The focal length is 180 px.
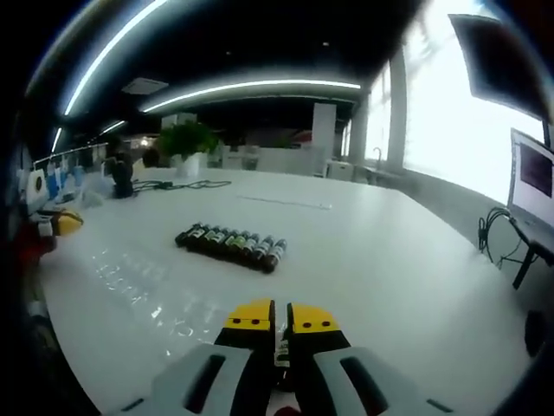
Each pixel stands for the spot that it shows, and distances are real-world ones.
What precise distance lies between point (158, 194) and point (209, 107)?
552.7 cm

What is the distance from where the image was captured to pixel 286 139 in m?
5.118

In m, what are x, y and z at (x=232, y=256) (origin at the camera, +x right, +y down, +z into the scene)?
(-0.078, 0.065, 0.253)

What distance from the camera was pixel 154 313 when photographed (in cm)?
13.2

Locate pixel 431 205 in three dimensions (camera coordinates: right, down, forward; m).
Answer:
(1.286, -0.058, 1.235)

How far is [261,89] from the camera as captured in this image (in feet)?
12.940

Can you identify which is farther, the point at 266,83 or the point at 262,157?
the point at 266,83

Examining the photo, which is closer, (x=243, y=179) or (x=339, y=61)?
(x=243, y=179)

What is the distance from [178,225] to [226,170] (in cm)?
88.7

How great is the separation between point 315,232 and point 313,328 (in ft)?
0.933

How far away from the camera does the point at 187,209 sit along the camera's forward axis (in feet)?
1.410

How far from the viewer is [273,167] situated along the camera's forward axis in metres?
1.540

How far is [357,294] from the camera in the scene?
0.193m

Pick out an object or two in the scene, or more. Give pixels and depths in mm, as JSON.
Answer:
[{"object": "small bottle", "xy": [280, 333], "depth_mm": 130}, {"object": "white desk", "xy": [381, 260], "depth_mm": 264}]

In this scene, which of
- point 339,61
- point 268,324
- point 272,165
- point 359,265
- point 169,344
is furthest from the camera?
point 339,61

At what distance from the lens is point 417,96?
4.625 ft

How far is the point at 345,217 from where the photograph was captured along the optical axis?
44.6 cm

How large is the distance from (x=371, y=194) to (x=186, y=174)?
3.105 feet
